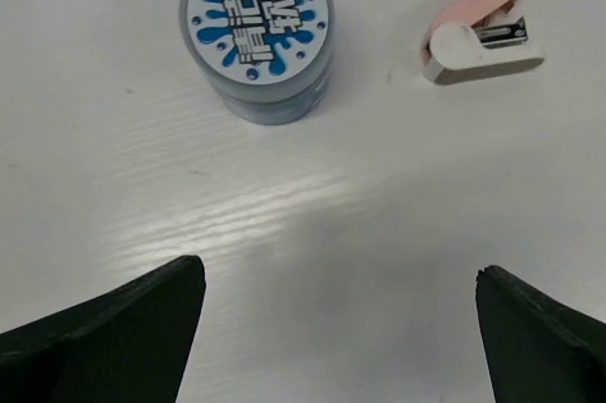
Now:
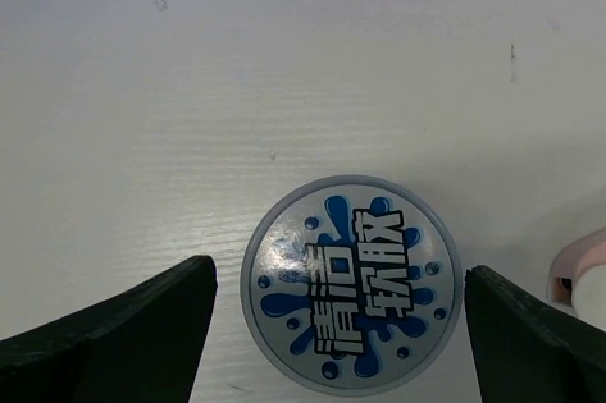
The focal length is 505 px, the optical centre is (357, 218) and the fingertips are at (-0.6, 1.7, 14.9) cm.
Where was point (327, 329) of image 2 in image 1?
[245, 46]
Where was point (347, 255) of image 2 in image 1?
out of view
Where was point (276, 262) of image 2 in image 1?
[202, 6]
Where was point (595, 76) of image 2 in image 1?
out of view
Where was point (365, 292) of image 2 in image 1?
[268, 18]
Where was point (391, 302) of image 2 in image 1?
[287, 22]
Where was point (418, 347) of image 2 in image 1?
[310, 50]
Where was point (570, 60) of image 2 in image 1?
out of view
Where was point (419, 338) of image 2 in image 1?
[310, 43]
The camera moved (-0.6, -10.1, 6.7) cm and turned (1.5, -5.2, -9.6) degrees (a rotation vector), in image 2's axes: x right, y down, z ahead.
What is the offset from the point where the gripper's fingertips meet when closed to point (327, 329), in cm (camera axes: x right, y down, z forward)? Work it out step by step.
In image 1: (245, 46)
Lens distortion: small
With the camera's turn undone = (245, 46) rotated by (-1.5, 5.2, 9.6) degrees = (321, 51)
Disparity in y = 51 - 329 = -278 px
Pixels from centre = 51 - 218 = -167 px
Depth = (focal length × move down - pixels from centre × move ahead) / disparity = (505 × (-10.1) - (-167) × 6.7) / (-278) = (-5100.5 - (-1118.9)) / (-278) = -3981.6 / (-278) = 14.3 cm
Right of the camera = (x - centre x) × depth / focal length = (327 - 357) × 14.3 / 505 = -0.8 cm
Down from the camera = (y - centre y) × depth / focal length = (329 - 218) × 14.3 / 505 = 3.1 cm
From the fingertips = (right, down, depth) - fingertips = (-0.8, 3.1, 14.3) - (-0.6, 1.7, 14.9) = (-0.2, 1.4, -0.6) cm
Between the fingers? yes
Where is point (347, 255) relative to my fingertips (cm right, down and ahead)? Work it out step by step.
In image 1: out of view, so can't triangulate
Depth by eye ≈ 14.3 cm
Right of the camera = (x - centre x) × depth / focal length = (347 - 357) × 14.3 / 505 = -0.3 cm
Down from the camera = (y - centre y) × depth / focal length = (255 - 218) × 14.3 / 505 = 1.0 cm
From the fingertips = (right, down, depth) - fingertips = (-0.3, 1.0, 14.3) - (-0.6, 1.7, 14.9) = (0.3, -0.7, -0.6) cm
Between the fingers? yes
